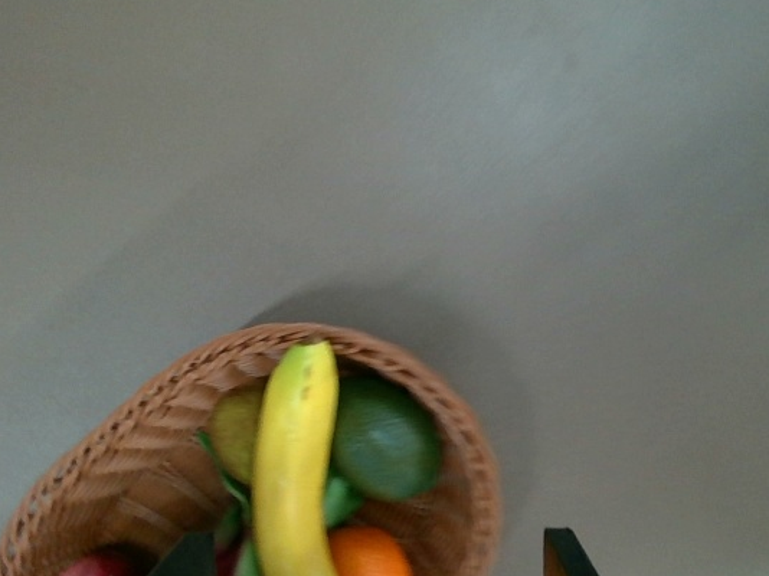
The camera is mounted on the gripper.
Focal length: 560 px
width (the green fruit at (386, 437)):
6.5 cm.
